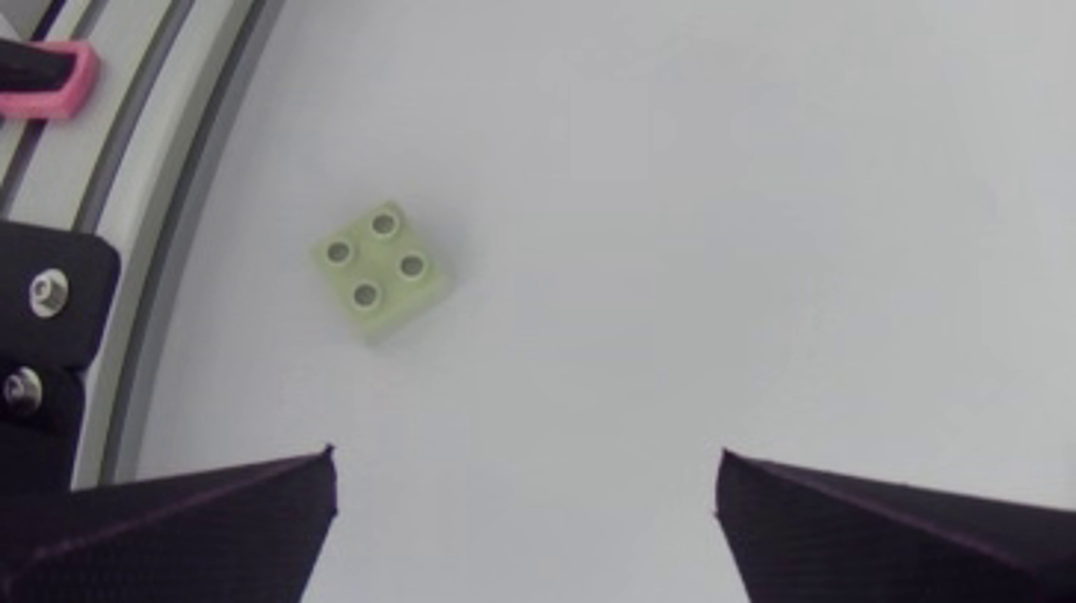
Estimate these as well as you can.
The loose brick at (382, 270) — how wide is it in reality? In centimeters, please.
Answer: 3.0
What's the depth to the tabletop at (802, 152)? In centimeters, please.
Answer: 24.7
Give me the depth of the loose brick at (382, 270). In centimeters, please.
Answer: 19.6
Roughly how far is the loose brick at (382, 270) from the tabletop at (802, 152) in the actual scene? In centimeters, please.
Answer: 16.6
